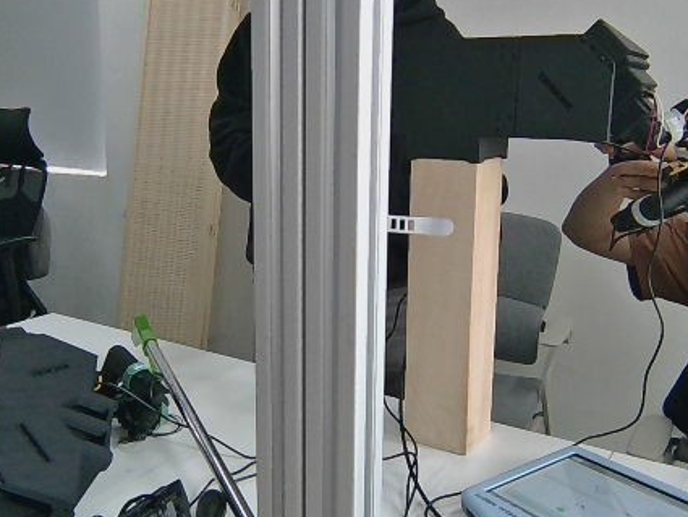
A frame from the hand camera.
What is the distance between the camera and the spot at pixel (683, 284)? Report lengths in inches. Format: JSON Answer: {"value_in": 54.9}
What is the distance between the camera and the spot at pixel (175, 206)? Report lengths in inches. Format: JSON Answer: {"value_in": 108.1}
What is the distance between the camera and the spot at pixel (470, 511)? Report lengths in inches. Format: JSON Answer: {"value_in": 33.5}
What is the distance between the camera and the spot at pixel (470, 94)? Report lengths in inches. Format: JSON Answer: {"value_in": 36.6}
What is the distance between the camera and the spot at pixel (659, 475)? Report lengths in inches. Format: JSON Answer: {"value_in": 37.8}
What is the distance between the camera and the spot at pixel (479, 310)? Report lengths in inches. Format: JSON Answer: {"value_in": 39.7}
